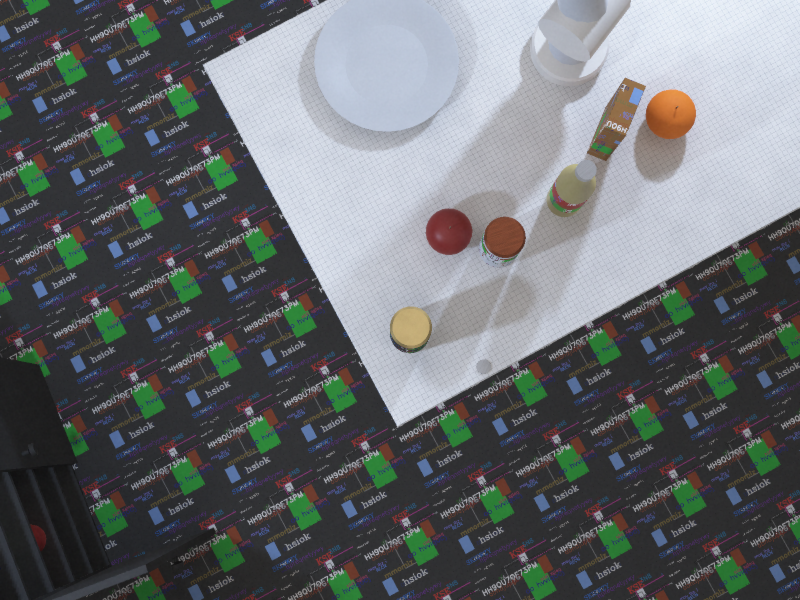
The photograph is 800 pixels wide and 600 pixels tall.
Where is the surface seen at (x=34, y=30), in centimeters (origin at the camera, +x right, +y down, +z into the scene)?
(-89.1, -65.7, 290.4)

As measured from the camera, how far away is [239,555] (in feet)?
9.08

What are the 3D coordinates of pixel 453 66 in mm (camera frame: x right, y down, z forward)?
(90, -393, 2008)

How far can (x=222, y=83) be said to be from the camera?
79.72 inches

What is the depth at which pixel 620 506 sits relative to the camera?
278.7 centimetres

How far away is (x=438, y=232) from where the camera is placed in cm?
193.2

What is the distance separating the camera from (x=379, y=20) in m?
2.03

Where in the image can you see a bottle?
[572,188]

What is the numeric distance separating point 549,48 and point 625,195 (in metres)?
0.28

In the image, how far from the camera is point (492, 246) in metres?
1.87

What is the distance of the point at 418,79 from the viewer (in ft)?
6.64

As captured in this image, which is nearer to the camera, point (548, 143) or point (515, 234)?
point (515, 234)

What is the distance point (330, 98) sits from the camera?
6.561ft

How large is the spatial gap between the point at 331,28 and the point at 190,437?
116.8cm

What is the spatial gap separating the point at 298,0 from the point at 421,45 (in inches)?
38.50

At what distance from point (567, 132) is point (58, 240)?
4.539 ft

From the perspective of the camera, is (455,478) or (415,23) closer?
(415,23)

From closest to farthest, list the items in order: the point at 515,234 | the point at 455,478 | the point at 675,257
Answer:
the point at 515,234
the point at 675,257
the point at 455,478
